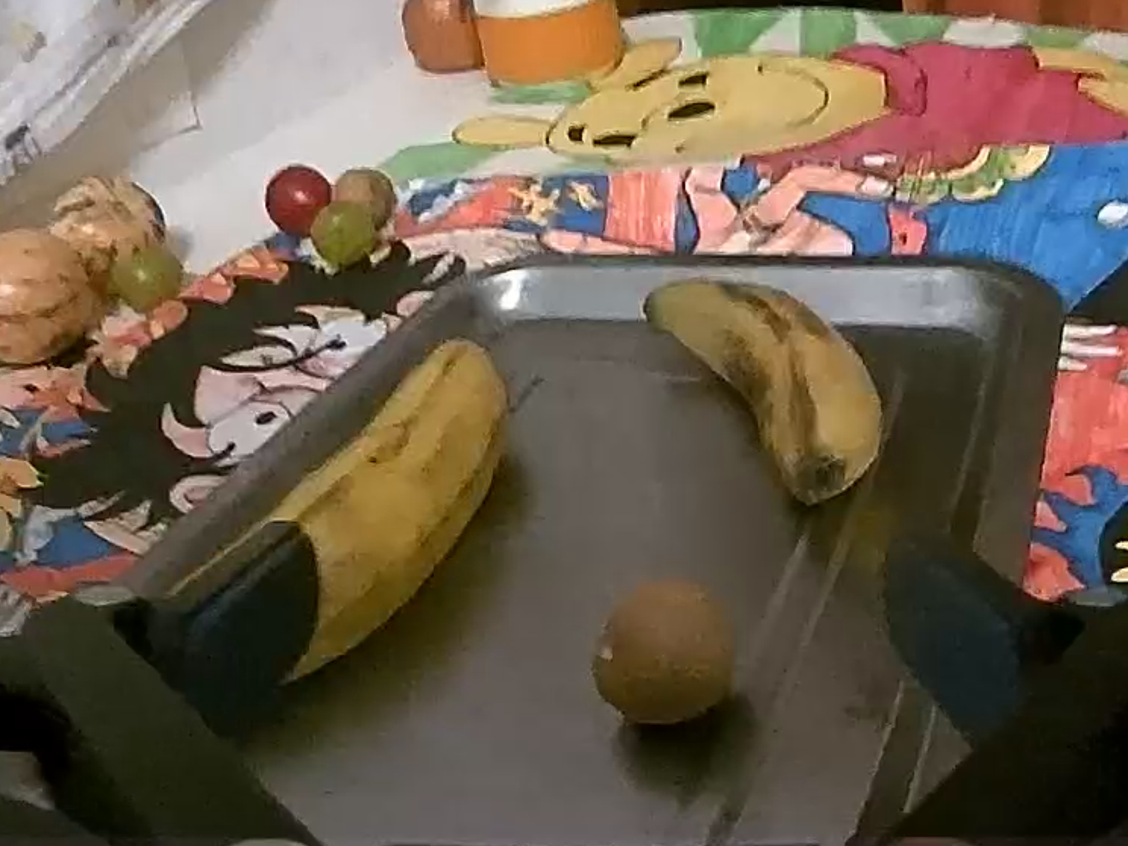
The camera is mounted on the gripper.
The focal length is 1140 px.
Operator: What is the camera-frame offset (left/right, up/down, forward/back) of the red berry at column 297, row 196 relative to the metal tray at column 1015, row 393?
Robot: Left: 236mm, up: 63mm and forward: 220mm
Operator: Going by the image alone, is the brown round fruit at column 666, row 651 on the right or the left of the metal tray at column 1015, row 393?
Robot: Left
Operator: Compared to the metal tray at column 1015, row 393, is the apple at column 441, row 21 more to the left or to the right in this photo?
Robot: Left
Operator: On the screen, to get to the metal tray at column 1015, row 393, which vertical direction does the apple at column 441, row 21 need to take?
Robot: Down
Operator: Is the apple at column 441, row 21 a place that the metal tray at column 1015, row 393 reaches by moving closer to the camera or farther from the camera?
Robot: Farther
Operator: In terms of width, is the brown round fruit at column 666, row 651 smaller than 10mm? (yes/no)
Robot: No
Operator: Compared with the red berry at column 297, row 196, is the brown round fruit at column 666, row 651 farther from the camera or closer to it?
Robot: Closer
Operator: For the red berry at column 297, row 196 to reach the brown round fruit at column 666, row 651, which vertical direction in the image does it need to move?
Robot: Down
